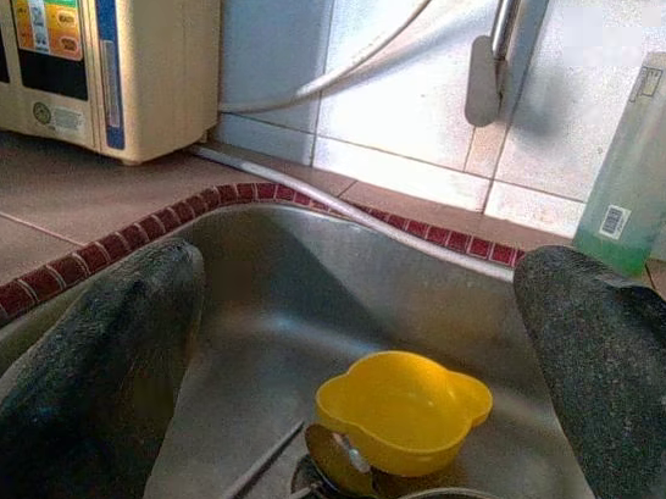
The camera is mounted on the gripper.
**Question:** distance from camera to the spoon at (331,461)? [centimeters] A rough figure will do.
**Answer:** 38

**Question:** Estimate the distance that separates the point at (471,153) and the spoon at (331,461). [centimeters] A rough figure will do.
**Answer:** 31

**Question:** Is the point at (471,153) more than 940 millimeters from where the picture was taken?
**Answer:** No.

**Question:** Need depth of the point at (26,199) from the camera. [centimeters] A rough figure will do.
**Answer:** 38

